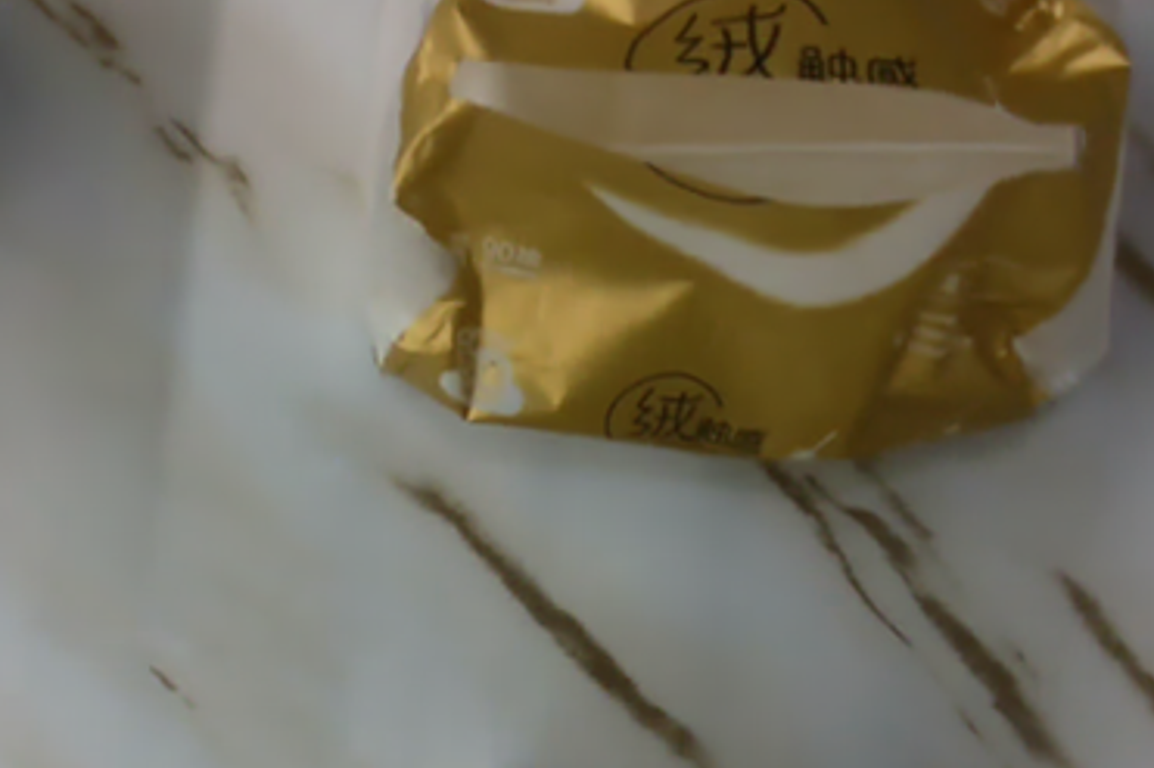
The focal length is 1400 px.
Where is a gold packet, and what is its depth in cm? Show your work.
Pixel: (754, 191)
Edge pixels: (387, 209), (1112, 209)
Size in pixels = 1112 − 387 = 725 px
Physical size ≈ 12.7 cm
Distance = focal length × physical size / size in pixels = 1400 × 12.7 / 725 = 24.5 cm
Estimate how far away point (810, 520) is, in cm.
29.7
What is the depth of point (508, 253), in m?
0.257
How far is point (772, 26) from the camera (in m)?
0.225
